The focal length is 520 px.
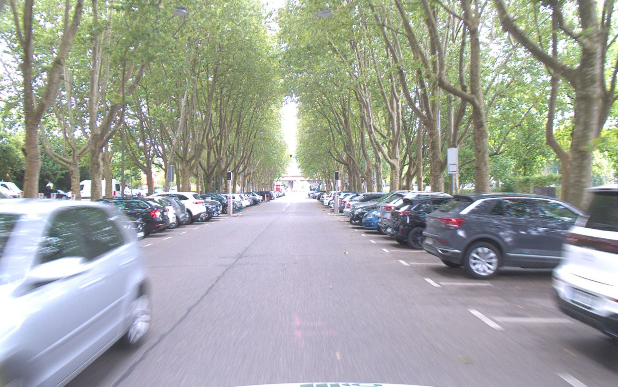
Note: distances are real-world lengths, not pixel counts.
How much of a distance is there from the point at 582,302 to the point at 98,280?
4368 millimetres

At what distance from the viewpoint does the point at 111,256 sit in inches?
155

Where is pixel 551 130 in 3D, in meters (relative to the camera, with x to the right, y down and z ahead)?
(13.19, -3.15, 28.90)

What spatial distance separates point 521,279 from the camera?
369 inches

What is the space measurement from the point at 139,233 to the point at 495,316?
4.40 meters

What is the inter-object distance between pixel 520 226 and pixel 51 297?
813 cm

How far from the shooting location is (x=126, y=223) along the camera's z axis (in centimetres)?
547

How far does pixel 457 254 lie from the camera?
9.43 m

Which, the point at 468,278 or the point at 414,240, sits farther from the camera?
the point at 414,240

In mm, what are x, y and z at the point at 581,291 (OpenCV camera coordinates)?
(2566, 919, 4979)

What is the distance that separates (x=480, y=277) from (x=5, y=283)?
26.3 ft

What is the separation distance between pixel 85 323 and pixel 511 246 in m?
7.75

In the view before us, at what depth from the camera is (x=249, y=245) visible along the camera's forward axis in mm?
14920

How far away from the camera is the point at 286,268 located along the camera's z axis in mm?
10529

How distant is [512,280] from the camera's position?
9253 millimetres

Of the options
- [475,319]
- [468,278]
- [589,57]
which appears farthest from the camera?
[589,57]

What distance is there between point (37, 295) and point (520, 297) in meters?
6.64

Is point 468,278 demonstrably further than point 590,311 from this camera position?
Yes

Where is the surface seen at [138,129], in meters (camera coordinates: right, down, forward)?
(-22.77, -7.52, 67.44)

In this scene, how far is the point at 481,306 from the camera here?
7076mm

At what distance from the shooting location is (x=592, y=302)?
15.6 feet

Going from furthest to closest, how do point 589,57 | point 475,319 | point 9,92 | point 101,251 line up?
point 9,92
point 589,57
point 475,319
point 101,251

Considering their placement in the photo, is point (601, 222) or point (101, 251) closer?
point (101, 251)
